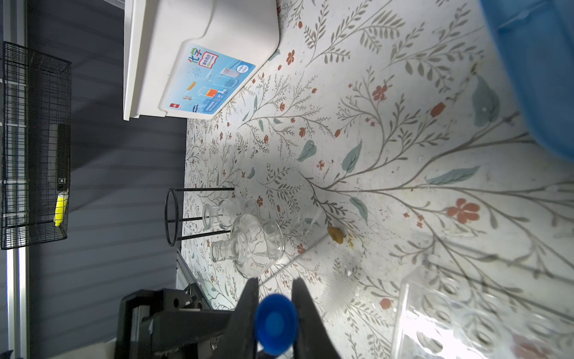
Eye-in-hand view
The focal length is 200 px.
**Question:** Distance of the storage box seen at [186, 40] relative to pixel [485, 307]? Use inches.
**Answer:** About 13.8 in, straight-line.

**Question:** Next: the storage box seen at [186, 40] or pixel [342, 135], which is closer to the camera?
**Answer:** Closer: pixel [342, 135]

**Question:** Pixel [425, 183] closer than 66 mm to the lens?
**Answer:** No

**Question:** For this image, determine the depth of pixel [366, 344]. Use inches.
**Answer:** 7.2 in from the camera.

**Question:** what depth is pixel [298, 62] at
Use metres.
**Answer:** It's roughly 0.260 m from the lens.

